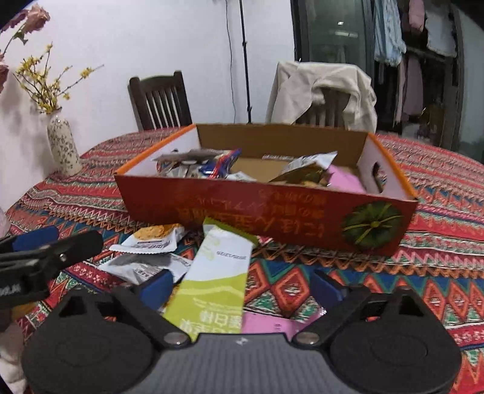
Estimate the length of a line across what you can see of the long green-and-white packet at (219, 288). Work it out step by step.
Real size ≈ 4.3 cm
Edge pixels: (186, 273), (243, 299)
Size in pixels = sqrt((243 - 186)^2 + (299 - 273)^2) = 63 px
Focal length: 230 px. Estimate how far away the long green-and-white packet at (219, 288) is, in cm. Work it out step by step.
Depth = focal length * real size / size in pixels = 230 * 4.3 / 63 = 15.7 cm
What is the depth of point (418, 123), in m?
2.472
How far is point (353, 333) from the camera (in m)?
0.053
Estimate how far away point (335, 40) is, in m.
1.360
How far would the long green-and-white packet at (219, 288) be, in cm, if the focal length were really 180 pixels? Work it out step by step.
Depth = focal length * real size / size in pixels = 180 * 4.3 / 63 = 12.3 cm
